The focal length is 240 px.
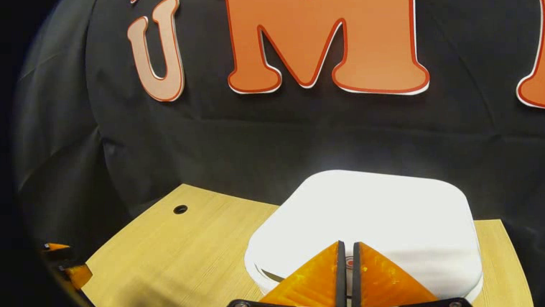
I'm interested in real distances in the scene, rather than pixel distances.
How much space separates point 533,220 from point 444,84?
0.49 metres

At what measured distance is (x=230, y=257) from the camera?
1.684ft

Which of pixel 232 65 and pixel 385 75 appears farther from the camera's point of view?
pixel 232 65

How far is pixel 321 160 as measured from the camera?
1.486 ft

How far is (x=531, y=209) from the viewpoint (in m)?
0.26

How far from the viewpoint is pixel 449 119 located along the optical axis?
271mm

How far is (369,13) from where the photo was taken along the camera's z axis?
0.23 m

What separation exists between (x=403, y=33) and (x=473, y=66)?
11.5cm

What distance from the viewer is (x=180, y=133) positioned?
2.072ft

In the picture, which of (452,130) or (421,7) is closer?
(421,7)

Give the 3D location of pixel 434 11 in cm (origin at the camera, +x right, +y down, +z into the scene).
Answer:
(18.7, -21.2, 18.7)

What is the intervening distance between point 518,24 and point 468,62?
0.12 m

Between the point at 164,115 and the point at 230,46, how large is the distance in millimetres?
359

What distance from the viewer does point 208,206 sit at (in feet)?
2.40

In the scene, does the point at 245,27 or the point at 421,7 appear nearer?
the point at 421,7

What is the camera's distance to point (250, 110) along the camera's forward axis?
0.44m

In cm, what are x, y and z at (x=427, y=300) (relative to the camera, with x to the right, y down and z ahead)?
(5.8, 7.4, 6.2)

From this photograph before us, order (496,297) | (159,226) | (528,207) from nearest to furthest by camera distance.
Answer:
(496,297), (528,207), (159,226)

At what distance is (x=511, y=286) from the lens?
18.1cm

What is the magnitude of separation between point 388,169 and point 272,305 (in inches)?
15.22

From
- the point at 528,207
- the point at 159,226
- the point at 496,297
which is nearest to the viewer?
the point at 496,297

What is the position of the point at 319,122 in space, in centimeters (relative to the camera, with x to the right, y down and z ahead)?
(8.1, -6.1, 38.9)

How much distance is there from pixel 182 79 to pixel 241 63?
186 mm
